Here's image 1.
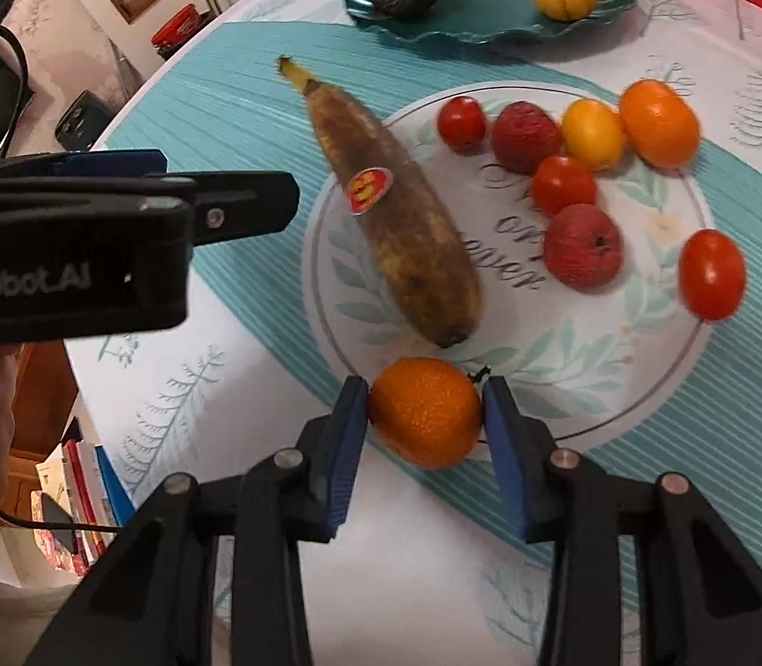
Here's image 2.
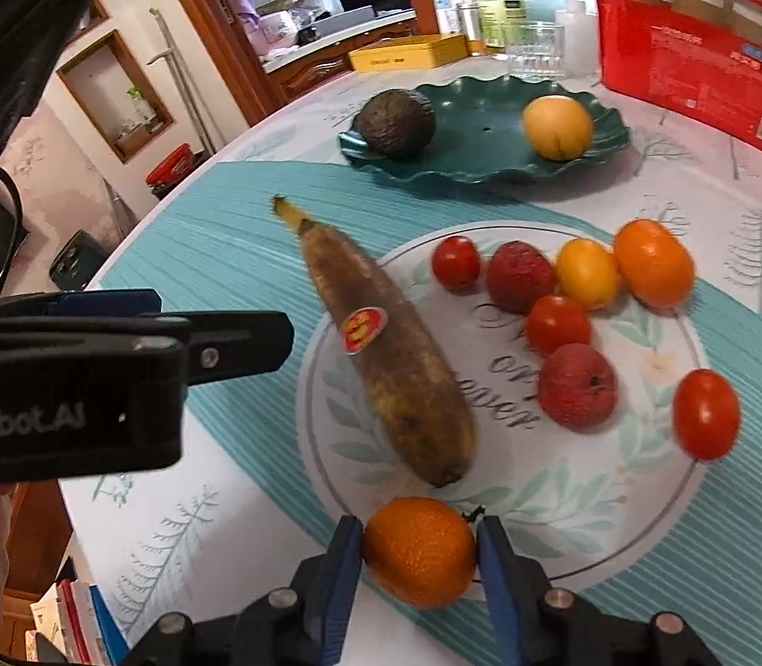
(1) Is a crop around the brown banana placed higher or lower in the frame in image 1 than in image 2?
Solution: Higher.
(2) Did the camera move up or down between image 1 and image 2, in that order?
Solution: Up.
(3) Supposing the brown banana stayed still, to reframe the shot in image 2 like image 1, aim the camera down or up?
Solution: Down.
